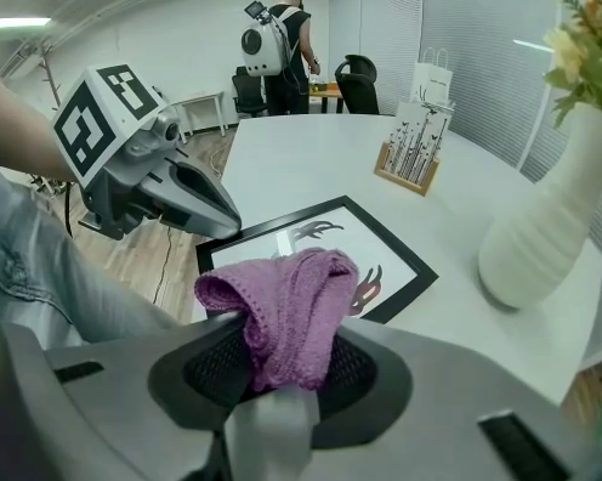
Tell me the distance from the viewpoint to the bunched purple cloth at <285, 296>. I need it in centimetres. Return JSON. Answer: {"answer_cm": 8.8}
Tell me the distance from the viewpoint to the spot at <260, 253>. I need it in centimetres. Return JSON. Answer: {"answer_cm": 18.7}
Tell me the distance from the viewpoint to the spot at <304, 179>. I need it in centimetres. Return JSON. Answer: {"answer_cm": 30.5}
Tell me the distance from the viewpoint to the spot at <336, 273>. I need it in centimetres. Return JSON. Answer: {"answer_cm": 10.0}
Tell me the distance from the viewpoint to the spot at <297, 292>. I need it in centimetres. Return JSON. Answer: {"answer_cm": 8.9}
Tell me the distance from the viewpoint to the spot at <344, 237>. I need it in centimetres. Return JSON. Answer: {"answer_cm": 20.4}
